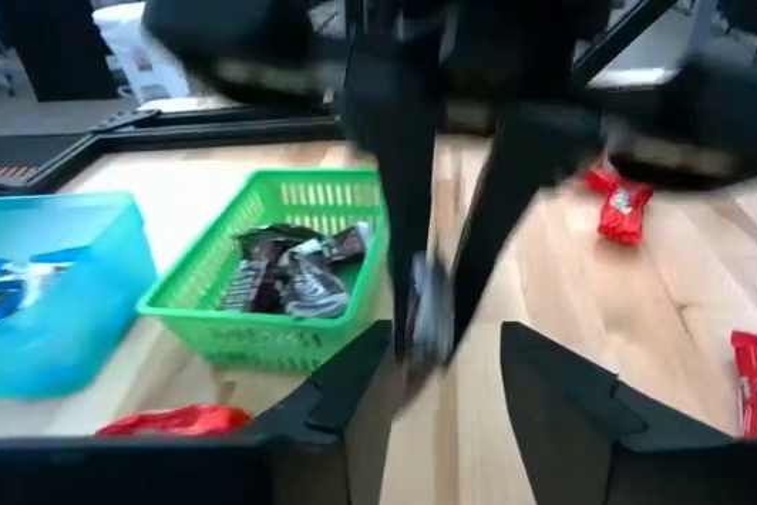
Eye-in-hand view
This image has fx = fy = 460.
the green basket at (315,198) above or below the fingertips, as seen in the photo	above
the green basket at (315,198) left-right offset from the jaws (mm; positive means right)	-79
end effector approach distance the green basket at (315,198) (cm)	23.8
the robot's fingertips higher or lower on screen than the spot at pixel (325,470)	higher
